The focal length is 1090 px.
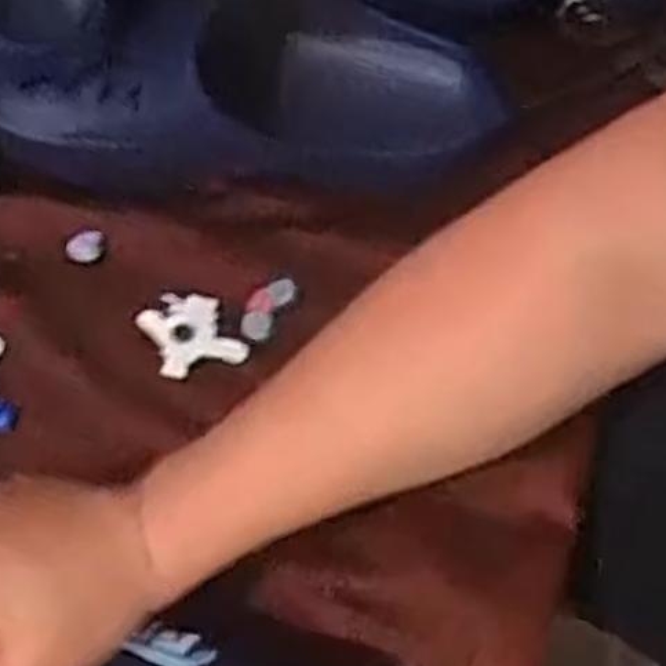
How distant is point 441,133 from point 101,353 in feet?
0.701

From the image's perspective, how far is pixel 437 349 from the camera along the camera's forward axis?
0.399 m

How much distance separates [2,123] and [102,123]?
0.188 ft

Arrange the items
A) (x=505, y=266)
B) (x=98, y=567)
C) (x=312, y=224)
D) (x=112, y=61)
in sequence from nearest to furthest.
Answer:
(x=505, y=266) < (x=98, y=567) < (x=112, y=61) < (x=312, y=224)

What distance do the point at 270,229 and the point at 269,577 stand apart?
0.183 meters

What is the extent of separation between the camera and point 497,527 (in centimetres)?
51.7

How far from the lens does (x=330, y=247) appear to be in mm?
586

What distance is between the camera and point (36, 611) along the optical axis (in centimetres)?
42.8

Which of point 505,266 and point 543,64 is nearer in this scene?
point 505,266

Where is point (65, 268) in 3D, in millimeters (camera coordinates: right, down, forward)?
(-142, -35, 595)

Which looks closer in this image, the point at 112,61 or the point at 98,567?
the point at 98,567

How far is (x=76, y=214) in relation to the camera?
1.973ft

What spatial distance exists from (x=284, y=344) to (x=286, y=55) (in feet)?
0.490

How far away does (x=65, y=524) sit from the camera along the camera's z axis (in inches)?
17.16

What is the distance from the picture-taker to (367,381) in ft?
1.352

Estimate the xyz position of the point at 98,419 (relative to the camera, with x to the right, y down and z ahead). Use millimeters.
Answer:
(-118, 43, 572)

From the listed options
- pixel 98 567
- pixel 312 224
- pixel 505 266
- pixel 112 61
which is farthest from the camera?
pixel 312 224

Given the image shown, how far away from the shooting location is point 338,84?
567 mm

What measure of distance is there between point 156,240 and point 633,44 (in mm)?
289

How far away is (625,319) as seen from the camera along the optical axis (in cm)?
37.1

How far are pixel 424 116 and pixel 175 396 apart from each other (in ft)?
0.643

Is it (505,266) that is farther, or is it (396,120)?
(396,120)

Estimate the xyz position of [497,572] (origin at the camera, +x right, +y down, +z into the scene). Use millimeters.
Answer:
(77, 111, 518)
